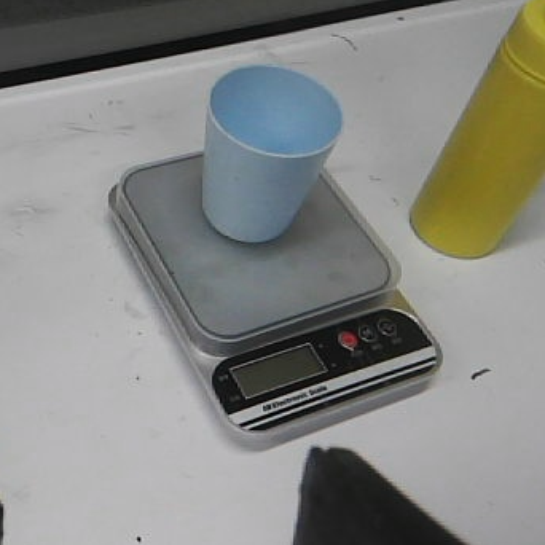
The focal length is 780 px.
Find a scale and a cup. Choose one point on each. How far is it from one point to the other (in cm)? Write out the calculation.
Scale: pixel (297, 330), depth: about 46.1 cm
Cup: pixel (271, 118), depth: about 45.8 cm
Gap in the image plane: about 12.4 cm
Depth gap = 46.1 - 45.8 = 0.3 cm
Distance = sqrt(gap in the image plane^2 + depth gap^2) = sqrt(12.4^2 + 0.3^2) = 12.4 cm
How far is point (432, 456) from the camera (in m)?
0.451
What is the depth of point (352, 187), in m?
0.578
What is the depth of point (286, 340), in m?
0.459
